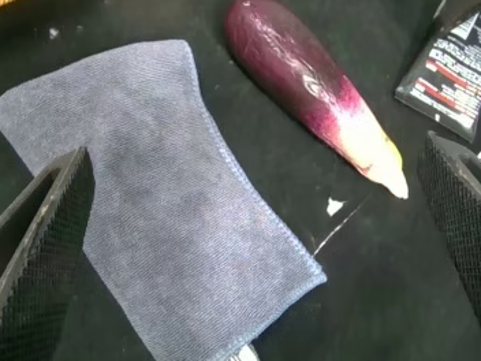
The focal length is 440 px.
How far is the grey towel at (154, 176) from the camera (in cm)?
22.5
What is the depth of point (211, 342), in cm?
21.1
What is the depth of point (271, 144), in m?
0.286
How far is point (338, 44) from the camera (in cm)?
33.0
